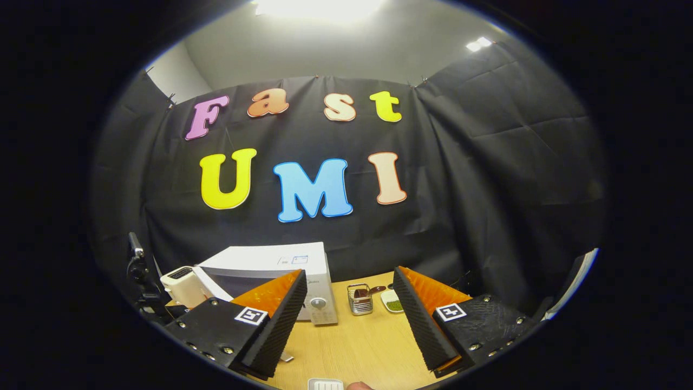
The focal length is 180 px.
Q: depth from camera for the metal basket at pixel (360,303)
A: approx. 17.7 inches
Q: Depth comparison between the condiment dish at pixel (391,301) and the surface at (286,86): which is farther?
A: the surface at (286,86)
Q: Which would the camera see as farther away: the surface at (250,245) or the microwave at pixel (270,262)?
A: the surface at (250,245)
